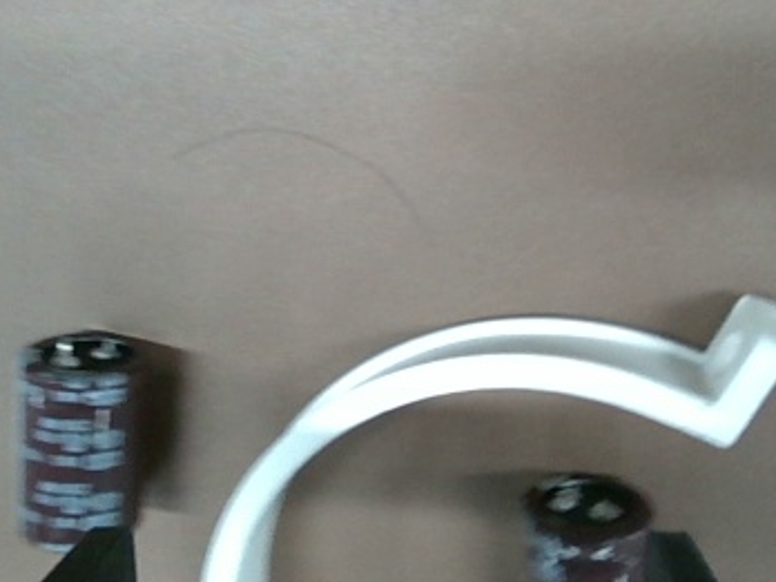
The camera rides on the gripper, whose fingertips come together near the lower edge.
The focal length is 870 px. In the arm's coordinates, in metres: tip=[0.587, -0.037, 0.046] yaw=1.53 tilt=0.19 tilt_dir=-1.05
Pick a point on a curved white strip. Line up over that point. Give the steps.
Curved white strip: pixel (707, 395)
Spot straight below the gripper: (435, 462)
Offset right in the image ≈ 0.061 m
Offset up in the image ≈ 0.029 m
Image right, in the arm's axes = (cos(yaw), sin(yaw)) = (cos(1.53), sin(1.53)) = (0.041, 0.999)
Image up, in the arm's axes = (-sin(yaw), cos(yaw)) = (-0.999, 0.041)
Move = offset right * image right + offset up * image up = 0.061 * (0.041, 0.999) + 0.029 * (-0.999, 0.041) = (-0.026, 0.062) m
Target = tip + move = (0.587, -0.037) + (-0.026, 0.062) = (0.561, 0.025) m
Distance to move = sqrt((-0.026)^2 + 0.062^2) = 0.067 m
Lined up already (within 0.02 m)? 0.067 >= 0.02, so no
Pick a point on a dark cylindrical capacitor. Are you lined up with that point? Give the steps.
Dark cylindrical capacitor: pixel (76, 375)
Spot straight below the gripper: (435, 462)
Offset right in the image ≈ -0.077 m
Offset up in the image ≈ 0.029 m
Image right, in the arm's axes = (cos(yaw), sin(yaw)) = (cos(1.53), sin(1.53)) = (0.041, 0.999)
Image up, in the arm's axes = (-sin(yaw), cos(yaw)) = (-0.999, 0.041)
Move = offset right * image right + offset up * image up = -0.077 * (0.041, 0.999) + 0.029 * (-0.999, 0.041) = (-0.032, -0.076) m
Target = tip + move = (0.587, -0.037) + (-0.032, -0.076) = (0.555, -0.113) m
Distance to move = sqrt((-0.032)^2 + (-0.076)^2) = 0.082 m
Lined up (within 0.02 m)? 0.082 >= 0.02, so no
